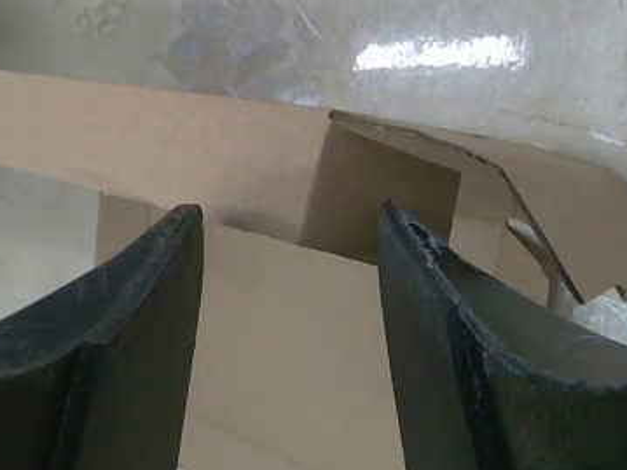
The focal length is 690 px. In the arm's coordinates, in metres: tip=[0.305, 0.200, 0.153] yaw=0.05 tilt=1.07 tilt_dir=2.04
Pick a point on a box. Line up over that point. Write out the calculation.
Box: pixel (292, 432)
Going straight down, the gripper lands at: (286, 219)
Gap right in the picture ≈ -0.103 m
Gap up in the picture ≈ -0.110 m
Picture right, in the arm's axes = (cos(yaw), sin(yaw)) = (cos(0.05), sin(0.05)) = (0.999, 0.050)
Picture up, in the arm's axes = (-sin(yaw), cos(yaw)) = (-0.050, 0.999)
Move = gap right × picture right + gap up × picture up = -0.103 × (0.999, 0.050) + (-0.110) × (-0.050, 0.999) = (-0.097, -0.115) m
Goal = tip + move = (0.305, 0.200) + (-0.097, -0.115) = (0.208, 0.085) m
Length of the move = √((-0.097)² + (-0.115)²) = 0.150 m
Already lined up (within 0.02 m)? 0.150 ≥ 0.02, so no
